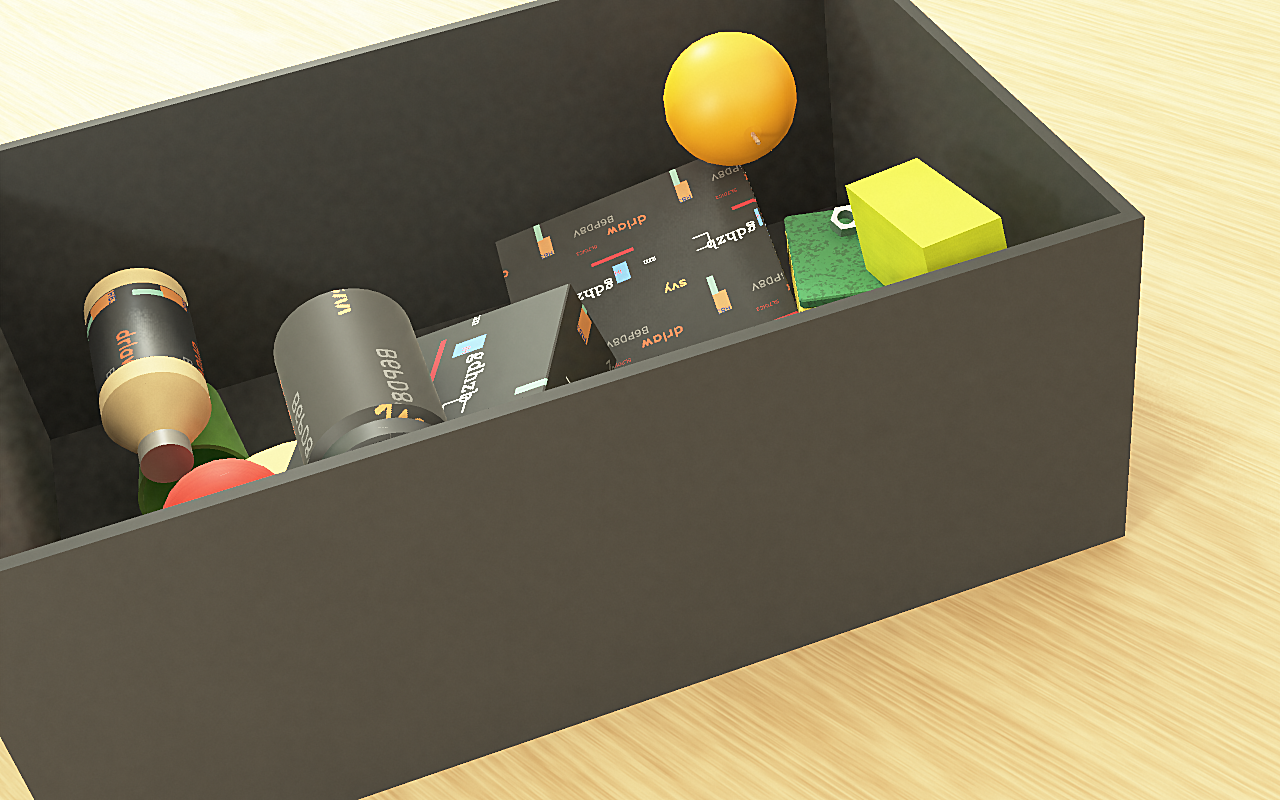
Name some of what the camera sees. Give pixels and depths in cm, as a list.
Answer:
- nut [841,227]: 105.5 cm

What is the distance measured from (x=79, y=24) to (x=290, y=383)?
963 millimetres

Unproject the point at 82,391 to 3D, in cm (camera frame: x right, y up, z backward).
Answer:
(-37.6, 0.6, -120.1)

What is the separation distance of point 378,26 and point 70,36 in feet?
1.027

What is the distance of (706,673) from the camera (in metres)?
0.973

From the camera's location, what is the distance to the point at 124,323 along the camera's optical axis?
3.481ft

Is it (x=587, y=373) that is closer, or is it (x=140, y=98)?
(x=587, y=373)

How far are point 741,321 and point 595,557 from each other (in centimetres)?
21.8

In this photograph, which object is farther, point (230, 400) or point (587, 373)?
point (230, 400)

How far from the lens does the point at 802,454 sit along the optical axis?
901mm

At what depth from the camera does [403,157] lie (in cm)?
117.6

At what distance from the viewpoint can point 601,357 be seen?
98.3 cm

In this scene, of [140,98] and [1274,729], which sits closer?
[1274,729]

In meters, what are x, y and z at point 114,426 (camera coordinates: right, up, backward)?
(-0.305, -0.015, -1.032)

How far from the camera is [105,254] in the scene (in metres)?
1.148

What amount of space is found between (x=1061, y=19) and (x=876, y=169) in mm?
377

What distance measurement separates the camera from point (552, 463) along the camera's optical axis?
851 mm

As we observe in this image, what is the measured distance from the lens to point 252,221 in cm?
116.8
